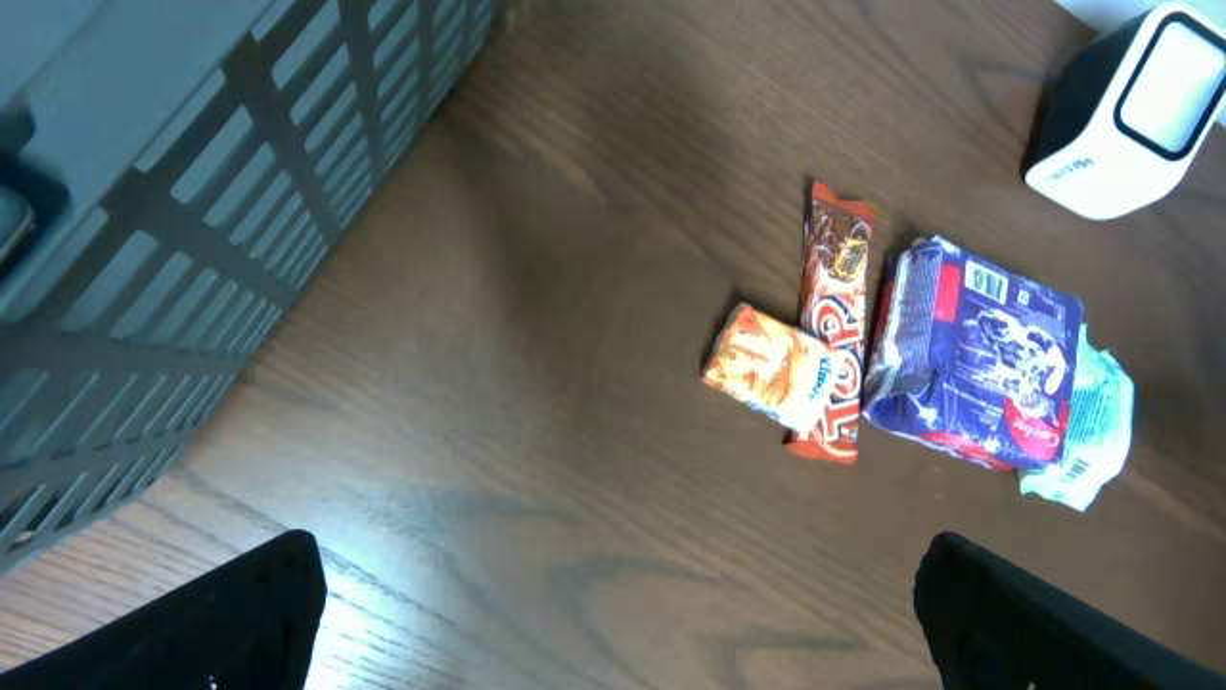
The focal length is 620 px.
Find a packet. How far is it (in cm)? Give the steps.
Location: (836, 217)
Opposite edges: (801, 320), (864, 325)
Span in pixels = √((864 - 801)² + (325 - 320)²) = 63 px
Actual span ≈ 4.1 cm
Distance from the camera = focal length × actual span / span in pixels = 620 × 4.1 / 63 = 40.3 cm
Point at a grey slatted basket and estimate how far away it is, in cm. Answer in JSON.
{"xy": [138, 319], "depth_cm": 17.4}
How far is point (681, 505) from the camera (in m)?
0.384
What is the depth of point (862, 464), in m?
0.418
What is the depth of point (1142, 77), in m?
0.417
